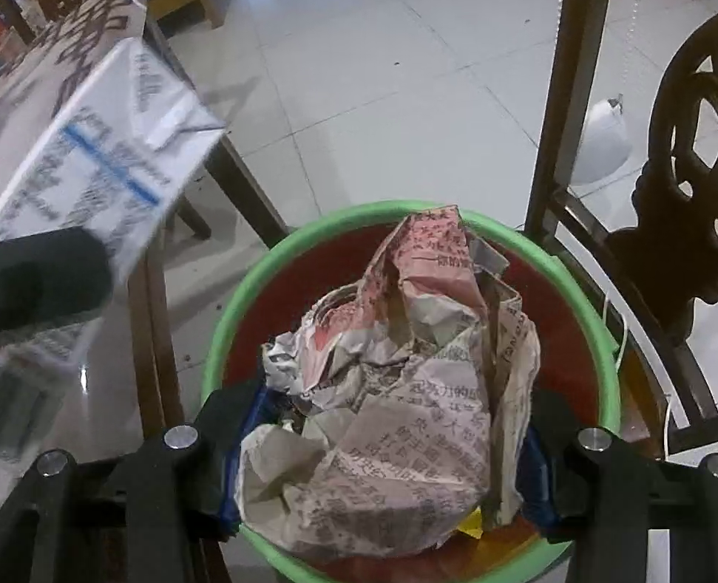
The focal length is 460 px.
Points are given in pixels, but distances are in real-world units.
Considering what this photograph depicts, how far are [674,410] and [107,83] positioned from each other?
0.533m

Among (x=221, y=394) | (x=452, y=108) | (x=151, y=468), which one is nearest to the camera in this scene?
(x=151, y=468)

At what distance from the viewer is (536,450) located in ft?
0.251

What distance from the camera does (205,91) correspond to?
5.054 feet

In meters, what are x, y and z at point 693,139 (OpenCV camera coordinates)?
(0.254, -0.109, 0.263)

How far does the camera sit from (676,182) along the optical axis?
293mm

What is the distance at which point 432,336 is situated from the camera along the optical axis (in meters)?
0.083

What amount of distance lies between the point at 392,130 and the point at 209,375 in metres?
1.100

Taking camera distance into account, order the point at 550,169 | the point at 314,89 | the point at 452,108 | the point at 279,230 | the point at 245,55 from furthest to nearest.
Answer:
the point at 245,55 → the point at 314,89 → the point at 452,108 → the point at 279,230 → the point at 550,169

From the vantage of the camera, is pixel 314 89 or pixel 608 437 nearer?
pixel 608 437

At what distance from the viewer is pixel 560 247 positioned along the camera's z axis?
0.517 m

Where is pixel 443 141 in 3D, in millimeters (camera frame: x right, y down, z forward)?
(227, -404, 1170)

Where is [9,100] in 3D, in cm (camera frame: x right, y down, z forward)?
(-46.7, -23.0, 42.5)

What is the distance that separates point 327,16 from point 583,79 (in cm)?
157.1

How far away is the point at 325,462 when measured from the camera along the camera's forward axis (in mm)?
75

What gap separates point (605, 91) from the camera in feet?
3.677

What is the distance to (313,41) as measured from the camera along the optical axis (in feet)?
4.987

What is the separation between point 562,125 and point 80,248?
429mm

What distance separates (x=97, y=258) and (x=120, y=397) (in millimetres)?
168

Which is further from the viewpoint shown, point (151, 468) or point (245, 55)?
point (245, 55)

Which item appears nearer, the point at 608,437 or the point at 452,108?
the point at 608,437

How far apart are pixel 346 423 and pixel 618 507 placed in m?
0.049

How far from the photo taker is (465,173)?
1110 millimetres
